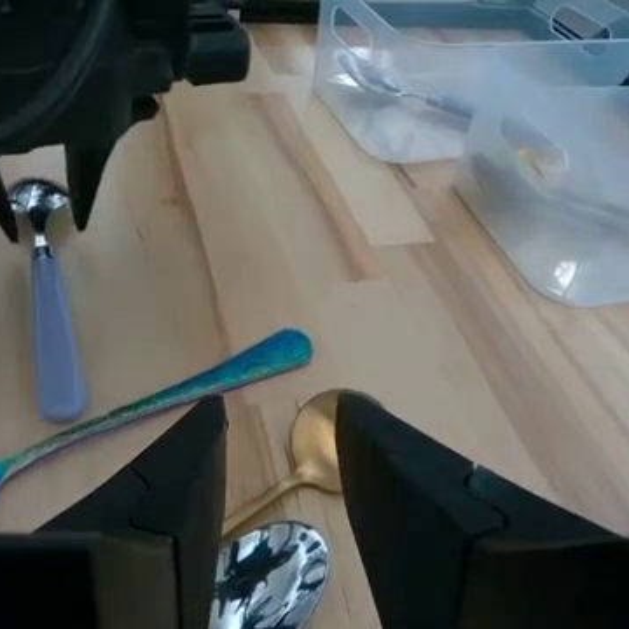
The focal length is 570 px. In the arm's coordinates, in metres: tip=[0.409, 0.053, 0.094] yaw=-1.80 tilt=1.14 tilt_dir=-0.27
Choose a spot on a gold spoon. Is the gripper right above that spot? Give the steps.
Gold spoon: pixel (299, 458)
Going straight down, the gripper lands at: (242, 590)
Gap right in the image ≈ 0.023 m
Gap up in the image ≈ 0.053 m
Image right, in the arm's axes = (cos(yaw), sin(yaw)) = (cos(-1.80), sin(-1.80)) = (-0.227, -0.974)
Image up, in the arm's axes = (-sin(yaw), cos(yaw)) = (0.974, -0.227)
Move = gap right × image right + gap up × image up = 0.023 × (-0.227, -0.974) + 0.053 × (0.974, -0.227) = (0.046, -0.034) m
New position = tip + move = (0.409, 0.053) + (0.046, -0.034) = (0.455, 0.019) m
Distance to move = √(0.046² + (-0.034)²) = 0.057 m
Lined up (within 0.02 m)? 0.057 ≥ 0.02, so no
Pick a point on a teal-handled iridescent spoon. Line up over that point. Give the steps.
Teal-handled iridescent spoon: pixel (14, 463)
Going straight down, the gripper lands at: (242, 590)
Gap right in the image ≈ -0.083 m
Gap up in the image ≈ 0.043 m
Image right, in the arm's axes = (cos(yaw), sin(yaw)) = (cos(-1.80), sin(-1.80)) = (-0.227, -0.974)
Image up, in the arm's axes = (-sin(yaw), cos(yaw)) = (0.974, -0.227)
Move = gap right × image right + gap up × image up = -0.083 × (-0.227, -0.974) + 0.043 × (0.974, -0.227) = (0.061, 0.071) m
New position = tip + move = (0.409, 0.053) + (0.061, 0.071) = (0.470, 0.124) m
Distance to move = √(0.061² + 0.071²) = 0.094 m
Lined up before the move (within 0.02 m)? 0.094 ≥ 0.02, so no
